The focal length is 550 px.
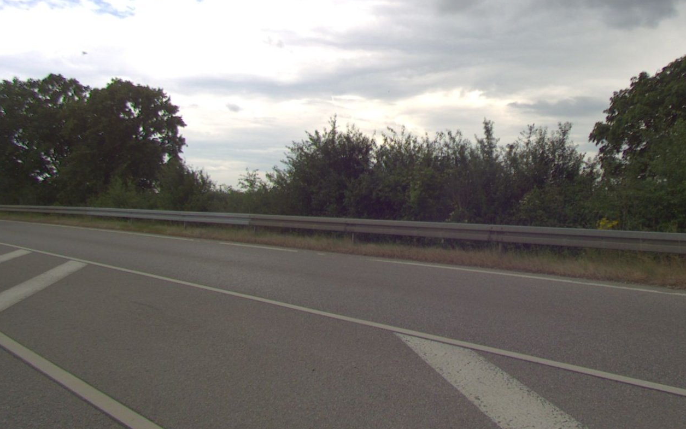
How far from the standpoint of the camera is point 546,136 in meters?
12.6

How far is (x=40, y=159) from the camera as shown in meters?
39.6

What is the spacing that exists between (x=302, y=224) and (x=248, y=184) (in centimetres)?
519

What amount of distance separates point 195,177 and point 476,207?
1404 cm

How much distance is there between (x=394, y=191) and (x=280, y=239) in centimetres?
334

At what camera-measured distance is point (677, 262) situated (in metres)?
9.29

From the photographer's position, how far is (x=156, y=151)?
35.4 meters

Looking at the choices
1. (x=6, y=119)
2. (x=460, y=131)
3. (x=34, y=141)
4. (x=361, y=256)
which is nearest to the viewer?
(x=361, y=256)

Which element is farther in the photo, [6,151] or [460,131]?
[6,151]

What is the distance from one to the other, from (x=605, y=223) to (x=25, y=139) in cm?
3889

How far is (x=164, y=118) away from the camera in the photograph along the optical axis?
36.6 metres

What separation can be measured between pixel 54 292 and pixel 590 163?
11.6m

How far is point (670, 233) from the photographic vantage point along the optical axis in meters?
9.55

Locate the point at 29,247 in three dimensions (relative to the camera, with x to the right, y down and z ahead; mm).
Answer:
(-8348, 823, 15543)

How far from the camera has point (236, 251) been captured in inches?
521

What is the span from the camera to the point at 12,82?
41028mm

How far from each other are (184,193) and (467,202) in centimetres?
1290

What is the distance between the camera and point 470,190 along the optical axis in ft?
42.5

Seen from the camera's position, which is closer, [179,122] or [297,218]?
[297,218]

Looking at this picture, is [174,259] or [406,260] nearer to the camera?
[406,260]

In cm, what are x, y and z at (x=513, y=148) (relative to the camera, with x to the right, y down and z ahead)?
(434, -163, 1347)

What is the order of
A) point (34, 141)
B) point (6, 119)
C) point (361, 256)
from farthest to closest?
1. point (6, 119)
2. point (34, 141)
3. point (361, 256)

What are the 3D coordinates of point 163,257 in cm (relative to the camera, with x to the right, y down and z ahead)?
(-393, 91, 1257)
